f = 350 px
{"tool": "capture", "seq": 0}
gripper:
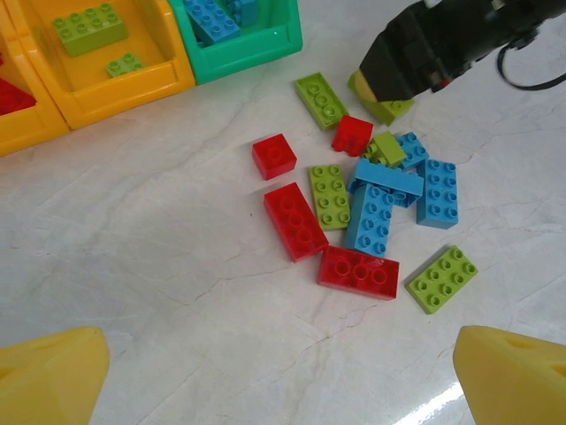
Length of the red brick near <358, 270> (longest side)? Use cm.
6.7 cm

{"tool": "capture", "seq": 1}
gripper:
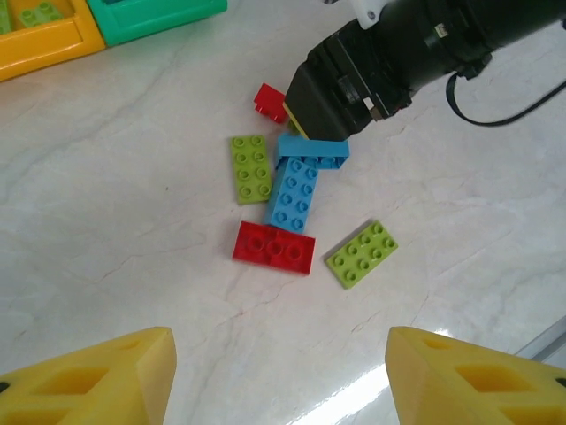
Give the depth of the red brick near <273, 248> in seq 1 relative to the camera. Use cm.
28.5 cm

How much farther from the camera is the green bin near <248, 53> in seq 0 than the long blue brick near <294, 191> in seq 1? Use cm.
4.6 cm

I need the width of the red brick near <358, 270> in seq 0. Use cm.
3.4 cm

